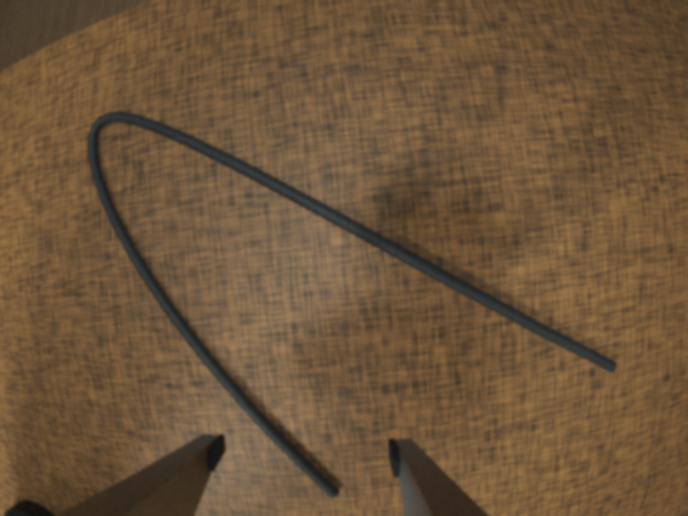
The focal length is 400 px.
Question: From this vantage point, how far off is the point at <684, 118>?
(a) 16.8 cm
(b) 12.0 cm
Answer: a

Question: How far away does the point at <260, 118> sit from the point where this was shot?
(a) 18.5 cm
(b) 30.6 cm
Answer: a

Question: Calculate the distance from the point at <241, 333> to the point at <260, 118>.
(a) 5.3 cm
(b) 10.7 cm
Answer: b

